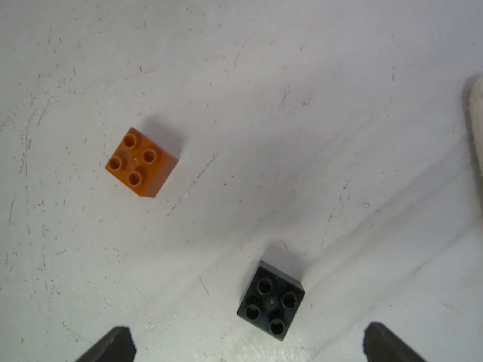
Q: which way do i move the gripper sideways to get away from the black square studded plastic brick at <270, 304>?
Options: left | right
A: left
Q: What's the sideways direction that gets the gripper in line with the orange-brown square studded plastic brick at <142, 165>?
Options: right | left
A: left
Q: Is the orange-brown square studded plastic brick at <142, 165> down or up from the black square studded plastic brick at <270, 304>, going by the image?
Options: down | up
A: up
